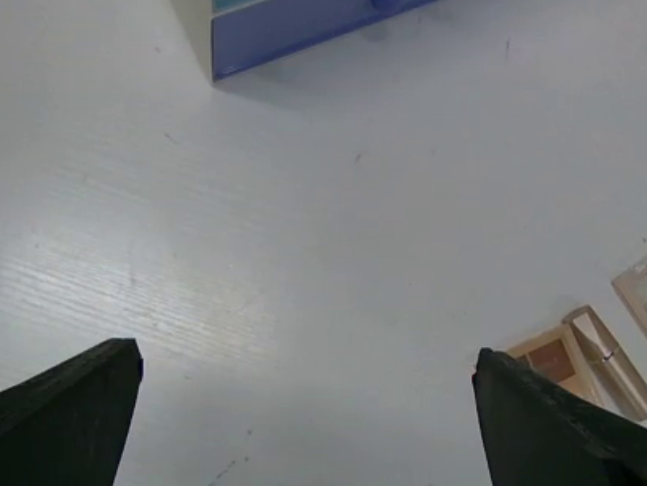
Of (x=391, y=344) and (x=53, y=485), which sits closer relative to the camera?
(x=53, y=485)

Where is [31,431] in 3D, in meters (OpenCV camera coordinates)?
(-0.046, 0.030, 0.097)

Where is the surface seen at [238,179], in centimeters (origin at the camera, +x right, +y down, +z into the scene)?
(-5.2, -3.8, 38.5)

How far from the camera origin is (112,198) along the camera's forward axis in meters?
0.37

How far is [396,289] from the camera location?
38.8 cm

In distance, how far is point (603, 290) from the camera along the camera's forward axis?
0.41 meters

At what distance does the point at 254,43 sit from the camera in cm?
36.7

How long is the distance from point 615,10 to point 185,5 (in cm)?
30.4

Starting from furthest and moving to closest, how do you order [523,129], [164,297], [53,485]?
[523,129] > [164,297] > [53,485]

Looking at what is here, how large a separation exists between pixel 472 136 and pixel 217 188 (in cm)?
17.0

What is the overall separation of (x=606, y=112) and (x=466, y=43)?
0.360 feet

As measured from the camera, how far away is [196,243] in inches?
14.70

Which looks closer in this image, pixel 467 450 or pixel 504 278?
pixel 467 450

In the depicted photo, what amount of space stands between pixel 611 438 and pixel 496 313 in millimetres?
317

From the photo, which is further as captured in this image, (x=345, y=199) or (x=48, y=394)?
(x=345, y=199)

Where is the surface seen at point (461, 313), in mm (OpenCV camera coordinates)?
(87, 44, 392)

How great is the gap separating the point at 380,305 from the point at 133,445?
0.17 m

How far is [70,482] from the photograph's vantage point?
111mm

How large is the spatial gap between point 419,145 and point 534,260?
4.16 inches

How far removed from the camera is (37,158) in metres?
0.37

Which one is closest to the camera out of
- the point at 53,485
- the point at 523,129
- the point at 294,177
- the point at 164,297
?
the point at 53,485

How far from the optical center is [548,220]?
41.4 centimetres

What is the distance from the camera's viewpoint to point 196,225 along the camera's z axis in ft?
1.23
